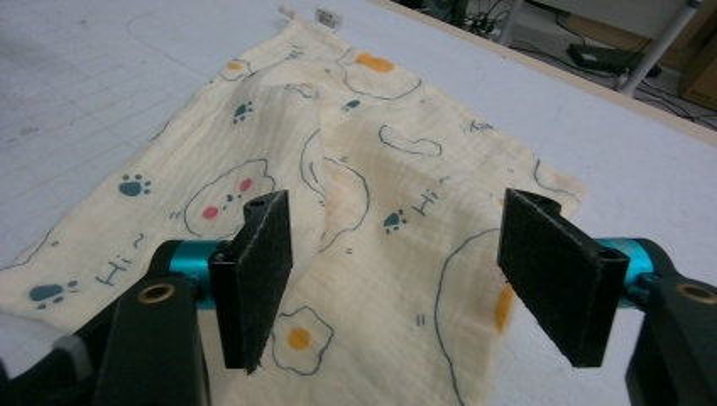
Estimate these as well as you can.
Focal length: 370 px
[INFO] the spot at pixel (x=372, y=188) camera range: 22.4 cm.
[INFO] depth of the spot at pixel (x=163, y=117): 24.2 cm.
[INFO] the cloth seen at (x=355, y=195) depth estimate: 21.9 cm.
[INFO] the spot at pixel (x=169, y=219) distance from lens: 19.1 cm.
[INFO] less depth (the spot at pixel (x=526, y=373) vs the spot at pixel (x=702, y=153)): The spot at pixel (x=526, y=373).
